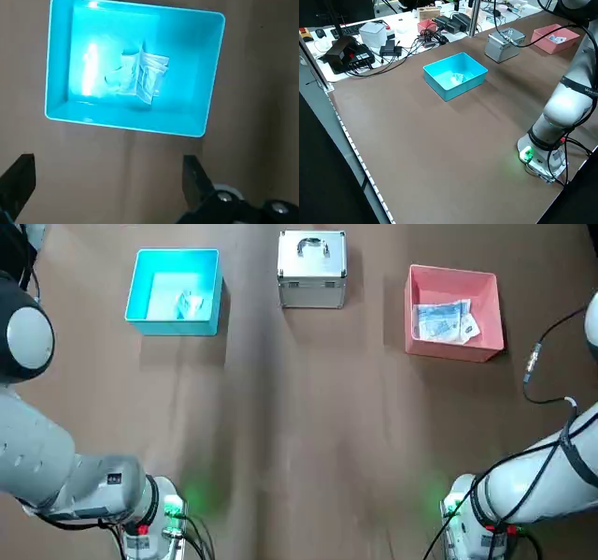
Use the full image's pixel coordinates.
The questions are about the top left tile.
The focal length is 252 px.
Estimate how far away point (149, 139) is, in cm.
60.8
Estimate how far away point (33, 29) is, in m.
0.57
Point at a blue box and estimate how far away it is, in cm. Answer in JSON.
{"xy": [122, 120], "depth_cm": 53.1}
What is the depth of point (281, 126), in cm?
58.5
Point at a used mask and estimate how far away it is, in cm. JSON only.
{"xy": [139, 78], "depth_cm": 57.5}
